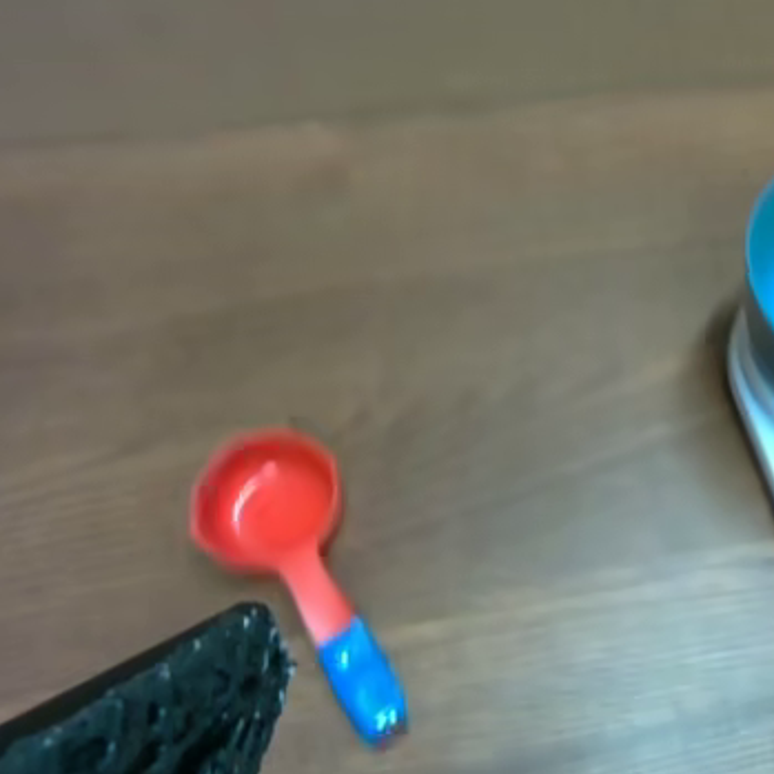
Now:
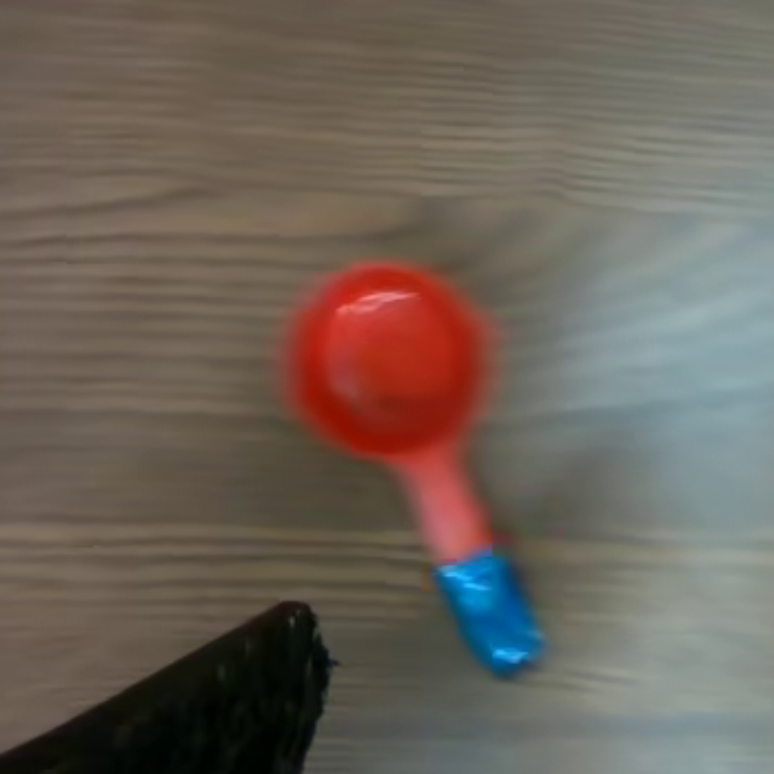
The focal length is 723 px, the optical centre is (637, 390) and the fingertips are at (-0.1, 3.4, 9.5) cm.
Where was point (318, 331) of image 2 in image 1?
[213, 490]
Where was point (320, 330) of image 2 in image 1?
[215, 489]
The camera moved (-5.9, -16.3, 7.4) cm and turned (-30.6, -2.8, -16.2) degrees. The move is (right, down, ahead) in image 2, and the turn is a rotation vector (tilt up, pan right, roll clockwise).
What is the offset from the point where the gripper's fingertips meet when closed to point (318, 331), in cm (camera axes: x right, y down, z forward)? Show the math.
Same point in image 1: (213, 490)
Lens distortion: small
Without the rotation = (213, 490) rotated by (30.6, 2.8, 16.2) degrees = (259, -40)
Disparity in y = -40 - 331 = -371 px
Pixels from centre = -40 - 390 = -430 px
Depth = (focal length * move down - pixels from centre * move ahead) / disparity = (723 * (-16.3) - (-430) * 7.4) / (-371) = (-11784.9 - (-3182)) / (-371) = -8602.9 / (-371) = 23.2 cm
Right of the camera = (x - centre x) * depth / focal length = (318 - 637) * 23.2 / 723 = -10.2 cm
Down from the camera = (y - centre y) * depth / focal length = (331 - 390) * 23.2 / 723 = -1.9 cm
Offset = (right, down, depth) - fingertips = (-10.2, -1.9, 23.2) - (-0.1, 3.4, 9.5) = (-10.1, -5.3, 13.7) cm
If I closed now, would that point be between the fingertips? no
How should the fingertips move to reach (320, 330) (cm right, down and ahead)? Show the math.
Same point in image 1: (215, 489)
Lens distortion: small
Without the rotation = (215, 489) rotated by (30.6, 2.8, 16.2) degrees = (261, -41)
Disparity in y = -41 - 330 = -371 px
Pixels from centre = -41 - 390 = -431 px
Depth = (focal length * move down - pixels from centre * move ahead) / disparity = (723 * (-16.3) - (-431) * 7.4) / (-371) = (-11784.9 - (-3189.4)) / (-371) = -8595.5 / (-371) = 23.2 cm
Right of the camera = (x - centre x) * depth / focal length = (320 - 637) * 23.2 / 723 = -10.2 cm
Down from the camera = (y - centre y) * depth / focal length = (330 - 390) * 23.2 / 723 = -1.9 cm
Offset = (right, down, depth) - fingertips = (-10.2, -1.9, 23.2) - (-0.1, 3.4, 9.5) = (-10.1, -5.3, 13.7) cm
If I closed now, would that point be between the fingertips? no
